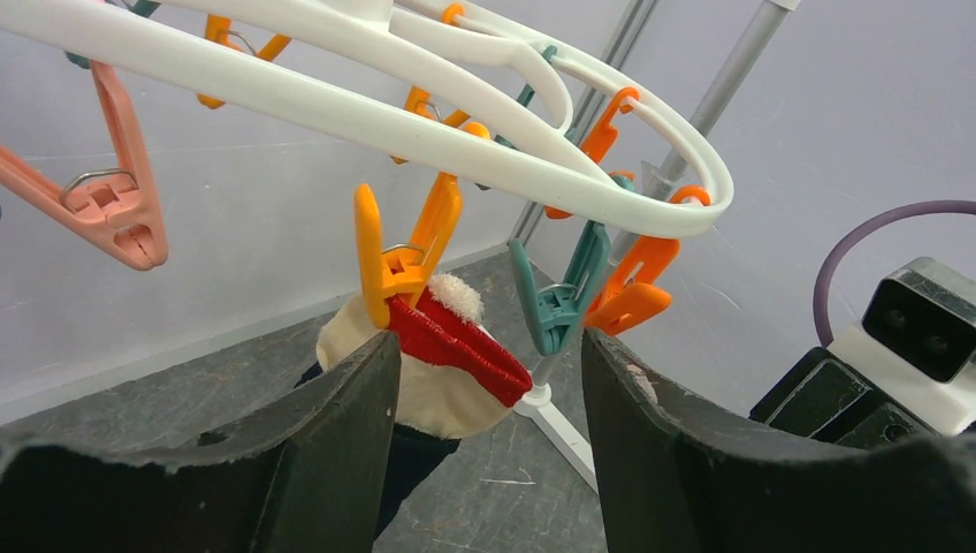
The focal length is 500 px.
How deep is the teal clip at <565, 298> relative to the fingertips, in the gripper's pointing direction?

1.1 inches

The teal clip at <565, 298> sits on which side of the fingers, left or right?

Right

